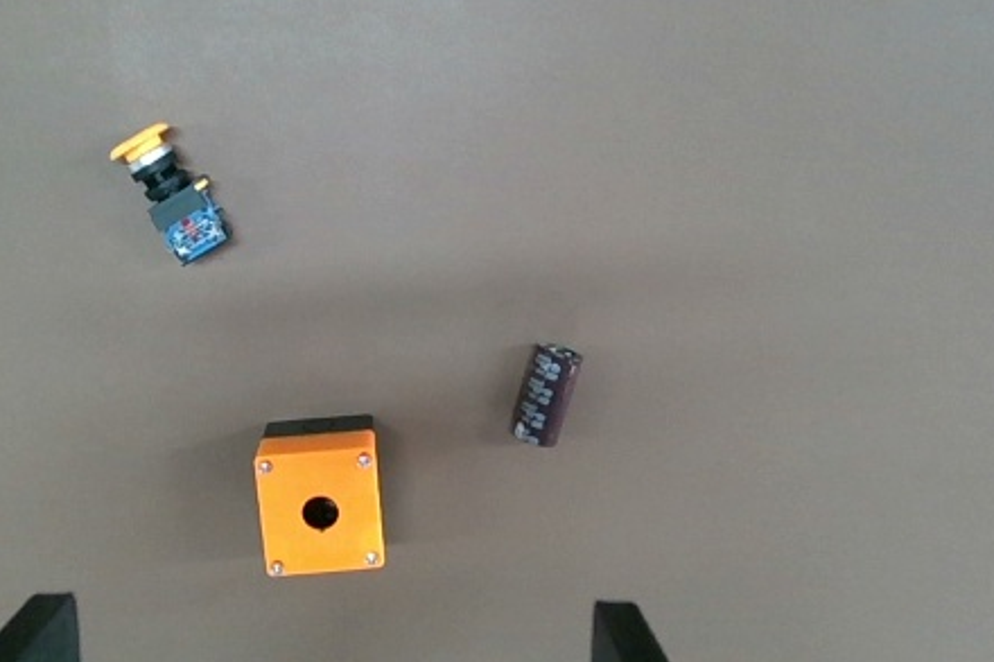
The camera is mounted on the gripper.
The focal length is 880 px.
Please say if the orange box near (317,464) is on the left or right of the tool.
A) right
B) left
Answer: B) left
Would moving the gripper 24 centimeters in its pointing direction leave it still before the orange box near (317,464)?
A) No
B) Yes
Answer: B) Yes
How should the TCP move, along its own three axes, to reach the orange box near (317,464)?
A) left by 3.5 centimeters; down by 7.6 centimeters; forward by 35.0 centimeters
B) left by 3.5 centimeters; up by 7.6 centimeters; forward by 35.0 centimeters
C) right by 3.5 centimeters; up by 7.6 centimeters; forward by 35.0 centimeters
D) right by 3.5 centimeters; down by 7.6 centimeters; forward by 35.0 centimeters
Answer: A) left by 3.5 centimeters; down by 7.6 centimeters; forward by 35.0 centimeters
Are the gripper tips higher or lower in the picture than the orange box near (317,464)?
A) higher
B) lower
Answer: B) lower
